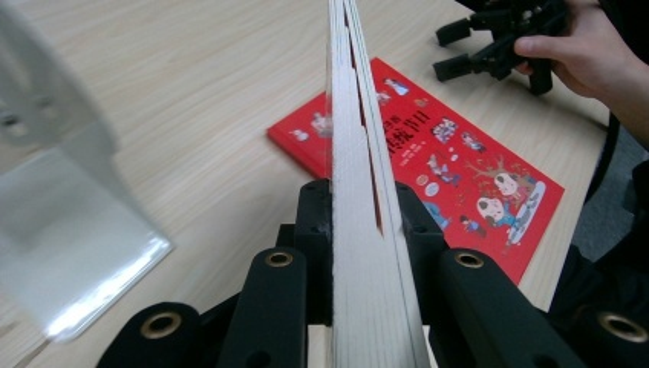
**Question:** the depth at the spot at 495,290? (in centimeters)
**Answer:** 6.1 cm

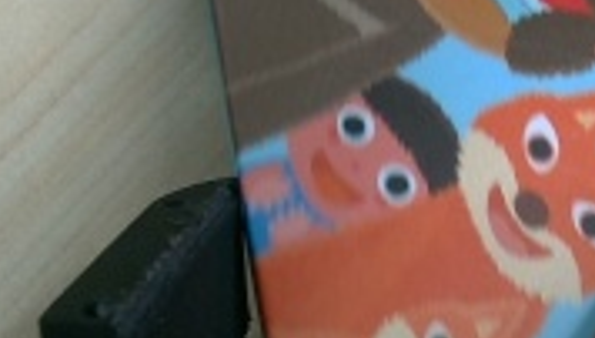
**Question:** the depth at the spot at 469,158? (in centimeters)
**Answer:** 9.0 cm

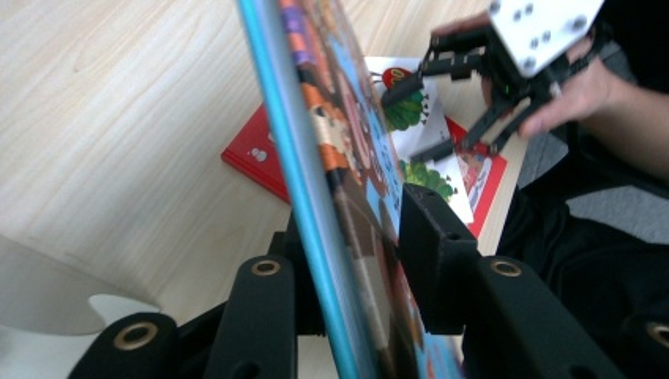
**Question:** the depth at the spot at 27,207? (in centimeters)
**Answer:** 24.8 cm

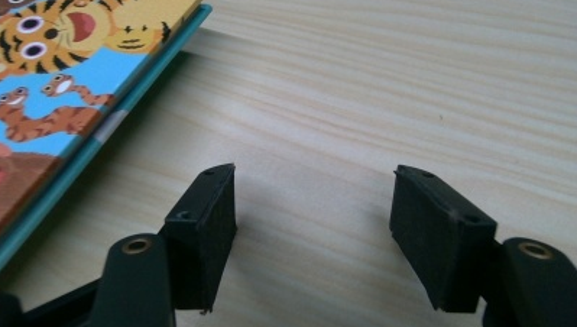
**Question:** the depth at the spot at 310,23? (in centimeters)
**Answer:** 16.1 cm

